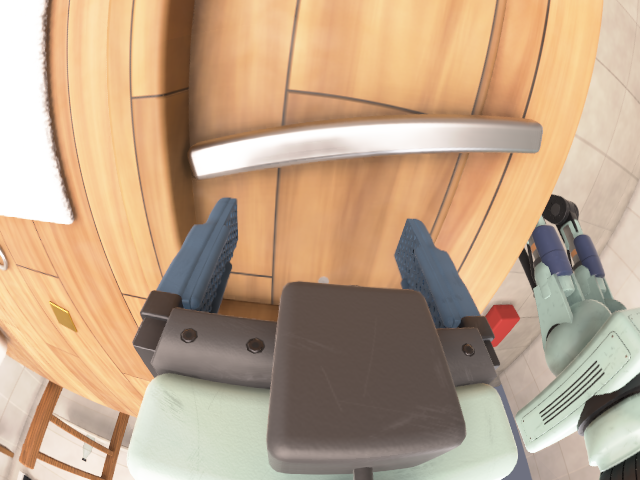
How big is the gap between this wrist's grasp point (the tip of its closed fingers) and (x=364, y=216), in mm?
53

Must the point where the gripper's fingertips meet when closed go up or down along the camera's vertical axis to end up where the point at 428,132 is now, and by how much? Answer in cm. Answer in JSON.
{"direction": "up", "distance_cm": 5.5}

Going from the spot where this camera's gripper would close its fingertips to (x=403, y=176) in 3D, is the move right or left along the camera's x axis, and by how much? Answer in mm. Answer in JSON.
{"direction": "right", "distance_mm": 56}

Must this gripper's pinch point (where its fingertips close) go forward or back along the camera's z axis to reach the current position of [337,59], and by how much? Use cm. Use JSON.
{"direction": "back", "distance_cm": 2.1}

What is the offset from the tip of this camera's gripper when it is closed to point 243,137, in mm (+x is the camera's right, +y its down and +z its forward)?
(-45, -52, -9)

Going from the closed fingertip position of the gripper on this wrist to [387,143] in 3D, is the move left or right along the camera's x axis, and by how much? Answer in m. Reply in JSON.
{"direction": "right", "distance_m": 0.038}

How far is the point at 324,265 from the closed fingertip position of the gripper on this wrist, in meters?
0.073

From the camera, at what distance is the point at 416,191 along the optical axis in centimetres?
18.7

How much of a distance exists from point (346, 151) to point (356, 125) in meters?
0.016

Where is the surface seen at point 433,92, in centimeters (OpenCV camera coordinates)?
(7.0, -9.1, 14.6)

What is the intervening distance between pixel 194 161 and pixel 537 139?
22.6 cm

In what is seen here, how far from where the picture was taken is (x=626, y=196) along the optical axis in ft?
3.179

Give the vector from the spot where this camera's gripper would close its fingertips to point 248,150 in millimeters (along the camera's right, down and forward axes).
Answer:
(-42, -45, -7)

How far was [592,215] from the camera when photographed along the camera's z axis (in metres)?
1.058

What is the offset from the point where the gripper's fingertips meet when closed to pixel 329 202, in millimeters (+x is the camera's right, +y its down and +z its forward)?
(6, -19, 34)

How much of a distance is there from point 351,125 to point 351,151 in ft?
0.050

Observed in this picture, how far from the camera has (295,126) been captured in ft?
0.488

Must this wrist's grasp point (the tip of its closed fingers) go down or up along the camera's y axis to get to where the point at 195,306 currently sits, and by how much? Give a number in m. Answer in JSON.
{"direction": "down", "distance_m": 0.029}

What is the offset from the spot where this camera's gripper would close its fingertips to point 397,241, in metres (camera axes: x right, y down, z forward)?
(0.060, 0.008, 0.054)

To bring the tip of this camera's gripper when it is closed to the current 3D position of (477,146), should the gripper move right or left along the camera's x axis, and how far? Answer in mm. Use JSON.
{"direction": "right", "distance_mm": 97}
